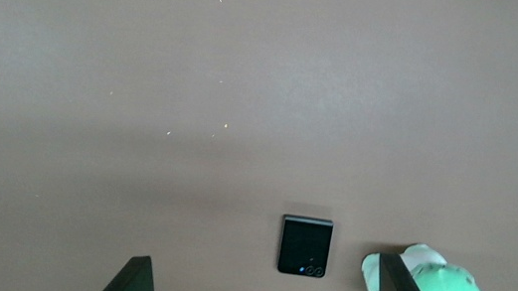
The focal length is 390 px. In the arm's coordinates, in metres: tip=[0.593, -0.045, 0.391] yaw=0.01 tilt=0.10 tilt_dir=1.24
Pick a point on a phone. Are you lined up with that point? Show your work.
Phone: pixel (305, 246)
Going straight down, the gripper lands at: (272, 158)
Error right in the image ≈ 0.045 m
Error up in the image ≈ -0.129 m
Image right, in the arm's axes = (cos(yaw), sin(yaw)) = (cos(0.01), sin(0.01)) = (1.000, 0.010)
Image up, in the arm's axes = (-sin(yaw), cos(yaw)) = (-0.010, 1.000)
Move = error right · image right + error up · image up = 0.045 · (1.000, 0.010) + (-0.129) · (-0.010, 1.000) = (0.046, -0.129) m
New position = tip + move = (0.593, -0.045) + (0.046, -0.129) = (0.639, -0.174) m
Distance to move = √(0.046² + (-0.129)²) = 0.137 m
Lined up (within 0.02 m)? 0.137 ≥ 0.02, so no
